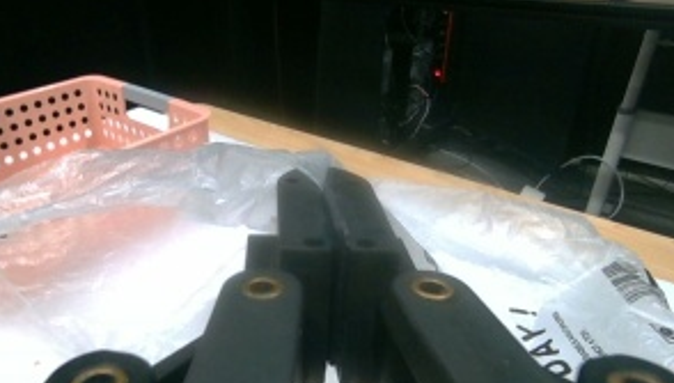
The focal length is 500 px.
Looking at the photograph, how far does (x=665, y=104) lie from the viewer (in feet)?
4.884

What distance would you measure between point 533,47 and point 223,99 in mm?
1051

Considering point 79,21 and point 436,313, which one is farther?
point 79,21

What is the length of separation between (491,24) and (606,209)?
751 mm

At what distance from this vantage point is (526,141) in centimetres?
186.3

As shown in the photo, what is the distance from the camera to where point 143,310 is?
317 mm

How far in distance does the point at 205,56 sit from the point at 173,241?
1295mm

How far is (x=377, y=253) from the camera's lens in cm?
7.9

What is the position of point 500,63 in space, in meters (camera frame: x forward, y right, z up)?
(1.880, 0.584, 0.463)

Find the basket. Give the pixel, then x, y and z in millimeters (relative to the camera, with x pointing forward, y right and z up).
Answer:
(26, 127), at (477, -319, 66)

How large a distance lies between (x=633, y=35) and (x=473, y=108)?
0.633 m

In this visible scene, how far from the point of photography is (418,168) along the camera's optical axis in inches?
20.90

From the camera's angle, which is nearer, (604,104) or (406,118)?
(604,104)

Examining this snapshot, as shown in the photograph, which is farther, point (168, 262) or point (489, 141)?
point (489, 141)

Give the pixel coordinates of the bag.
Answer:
(79,221)

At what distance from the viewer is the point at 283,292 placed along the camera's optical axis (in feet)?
0.233

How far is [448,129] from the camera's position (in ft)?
6.965

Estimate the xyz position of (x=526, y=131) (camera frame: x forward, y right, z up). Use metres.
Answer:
(1.853, 0.661, 0.211)

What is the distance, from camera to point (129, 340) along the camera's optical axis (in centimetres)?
29.4
